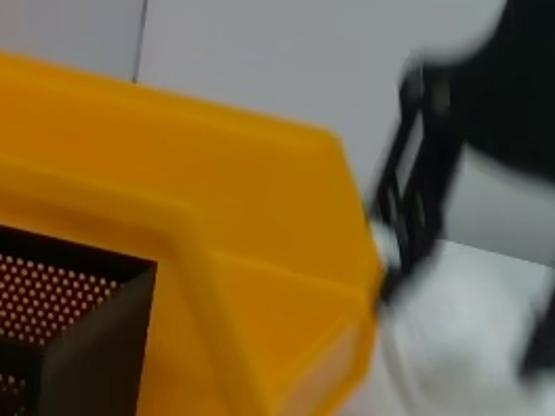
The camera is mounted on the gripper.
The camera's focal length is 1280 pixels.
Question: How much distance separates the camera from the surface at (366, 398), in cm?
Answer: 57.3 centimeters

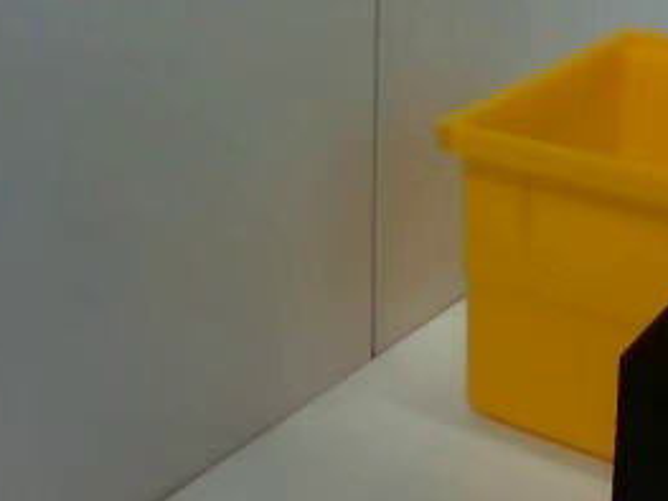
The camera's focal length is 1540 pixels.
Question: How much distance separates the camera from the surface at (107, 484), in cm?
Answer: 51.2 centimeters

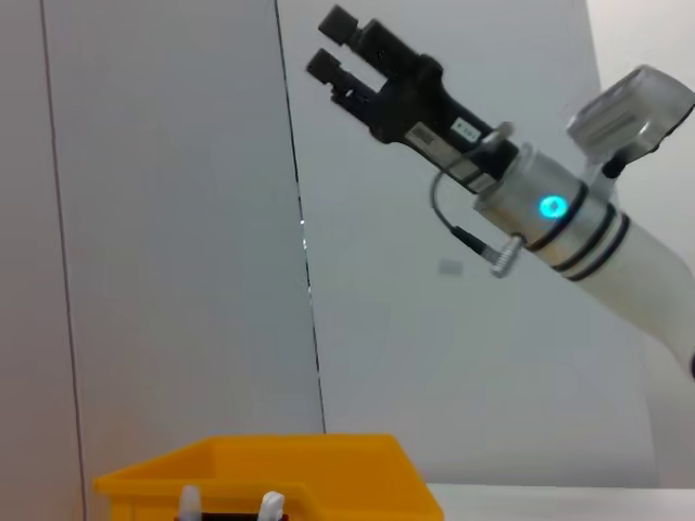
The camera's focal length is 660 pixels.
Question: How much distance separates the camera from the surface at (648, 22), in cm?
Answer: 101.9 centimeters

